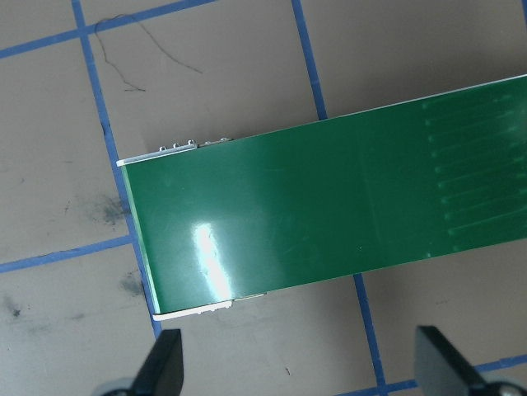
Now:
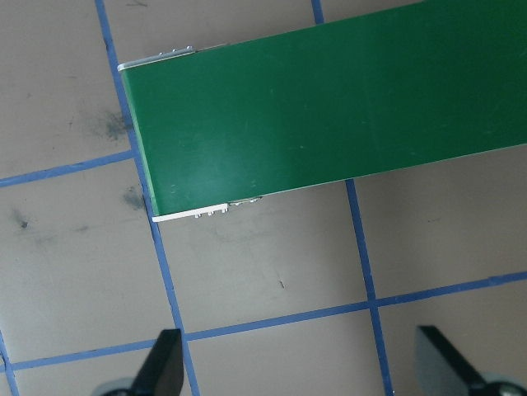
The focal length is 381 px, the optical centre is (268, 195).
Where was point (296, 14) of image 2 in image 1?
[296, 98]
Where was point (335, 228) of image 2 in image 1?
[341, 312]
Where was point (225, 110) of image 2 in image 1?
[228, 206]
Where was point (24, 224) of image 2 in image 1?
[16, 313]
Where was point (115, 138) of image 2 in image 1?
[113, 223]
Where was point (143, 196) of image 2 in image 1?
[142, 282]
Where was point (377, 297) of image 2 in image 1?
[387, 382]
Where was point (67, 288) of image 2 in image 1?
[62, 378]
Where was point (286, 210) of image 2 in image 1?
[290, 295]
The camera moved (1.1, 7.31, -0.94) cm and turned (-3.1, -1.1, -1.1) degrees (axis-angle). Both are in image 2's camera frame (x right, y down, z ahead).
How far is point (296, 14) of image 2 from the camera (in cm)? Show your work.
In image 1: (296, 98)
Lens distortion: small
Corrected for the turn = (296, 98) rotated by (3.1, 1.1, 1.1) degrees = (306, 76)
Shift in y = 76 - 14 = 62 px
Pixels from centre = 76 - 195 = -119 px
Depth = (focal length * move down - pixels from centre * move ahead) / shift = (381 * 7.31 - (-119) * (-0.94)) / 62 = (2785.11 - 111.86) / 62 = 2673.25 / 62 = 43.1 cm
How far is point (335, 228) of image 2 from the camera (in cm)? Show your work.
In image 1: (341, 312)
Lens distortion: small
Corrected for the turn = (341, 312) rotated by (3.1, 1.1, 1.1) degrees = (345, 292)
Shift in y = 292 - 228 = 64 px
Pixels from centre = 292 - 195 = 97 px
Depth = (focal length * move down - pixels from centre * move ahead) / shift = (381 * 7.31 - 97 * (-0.94)) / 64 = (2785.11 - (-91.18)) / 64 = 2876.29 / 64 = 44.9 cm
